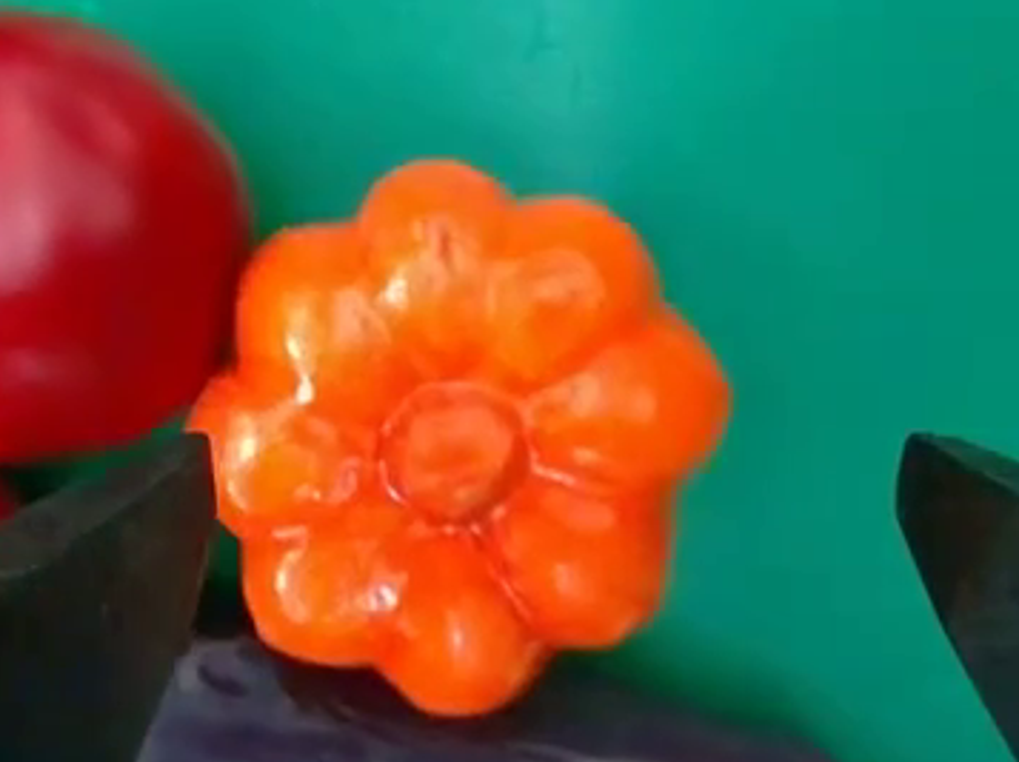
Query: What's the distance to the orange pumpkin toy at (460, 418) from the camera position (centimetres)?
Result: 13.2 cm
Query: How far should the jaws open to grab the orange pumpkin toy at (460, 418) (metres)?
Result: 0.069 m
